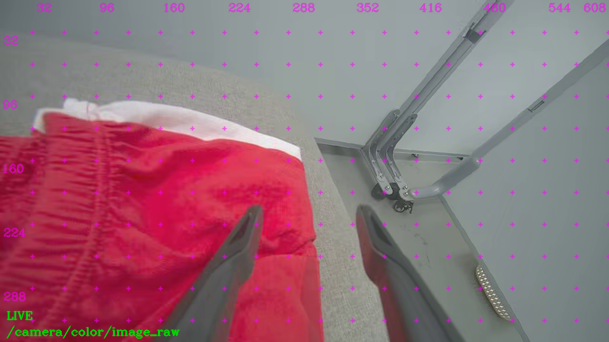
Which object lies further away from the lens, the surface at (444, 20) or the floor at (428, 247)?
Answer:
the floor at (428, 247)
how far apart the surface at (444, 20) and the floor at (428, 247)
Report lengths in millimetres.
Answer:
638 mm
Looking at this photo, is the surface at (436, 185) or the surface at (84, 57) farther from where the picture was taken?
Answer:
the surface at (436, 185)
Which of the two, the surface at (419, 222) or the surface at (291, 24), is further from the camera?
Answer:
the surface at (419, 222)
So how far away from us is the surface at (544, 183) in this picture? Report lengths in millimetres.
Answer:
542 mm
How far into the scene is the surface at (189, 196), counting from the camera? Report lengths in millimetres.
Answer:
139 mm
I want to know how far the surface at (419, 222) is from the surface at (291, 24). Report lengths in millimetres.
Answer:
712 mm
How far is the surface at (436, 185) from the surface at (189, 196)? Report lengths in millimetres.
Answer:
835 mm
